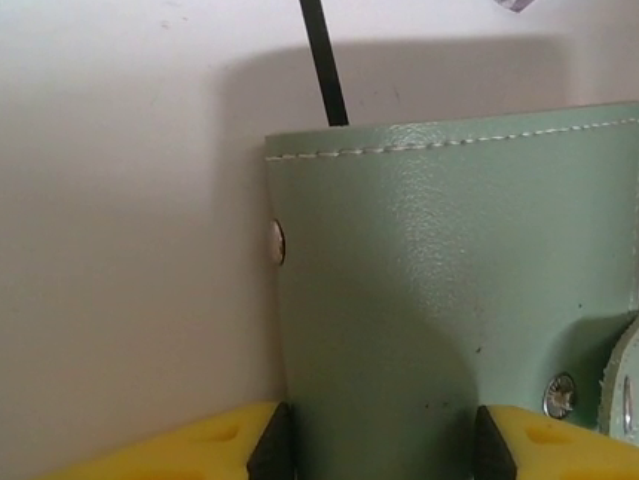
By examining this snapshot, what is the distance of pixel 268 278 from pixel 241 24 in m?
0.04

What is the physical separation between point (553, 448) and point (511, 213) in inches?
1.37

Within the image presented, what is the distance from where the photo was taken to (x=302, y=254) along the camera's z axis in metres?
0.08

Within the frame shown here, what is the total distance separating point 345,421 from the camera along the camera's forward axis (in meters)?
0.09

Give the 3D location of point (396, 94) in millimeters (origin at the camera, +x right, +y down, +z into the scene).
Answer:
(14, -26, 104)

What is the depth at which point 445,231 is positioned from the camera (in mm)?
84

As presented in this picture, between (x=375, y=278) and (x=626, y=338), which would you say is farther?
(x=626, y=338)

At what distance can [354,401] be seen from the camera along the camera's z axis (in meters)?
0.09

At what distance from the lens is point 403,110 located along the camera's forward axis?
105 millimetres

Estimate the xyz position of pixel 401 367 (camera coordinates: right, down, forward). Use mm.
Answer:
(12, 18, 85)

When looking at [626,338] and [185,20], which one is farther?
[626,338]

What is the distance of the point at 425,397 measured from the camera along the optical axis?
0.09 m

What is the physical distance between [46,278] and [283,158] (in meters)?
0.03

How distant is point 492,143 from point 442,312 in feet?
0.09

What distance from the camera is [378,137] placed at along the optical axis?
0.08m

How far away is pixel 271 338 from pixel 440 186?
0.04 m

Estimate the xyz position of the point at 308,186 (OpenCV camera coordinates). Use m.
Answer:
(-0.001, -0.007, 0.080)

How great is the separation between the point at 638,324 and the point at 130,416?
9.2cm

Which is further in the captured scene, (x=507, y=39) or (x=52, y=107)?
(x=507, y=39)

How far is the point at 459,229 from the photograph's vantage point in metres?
0.09

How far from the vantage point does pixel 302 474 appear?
0.10 m
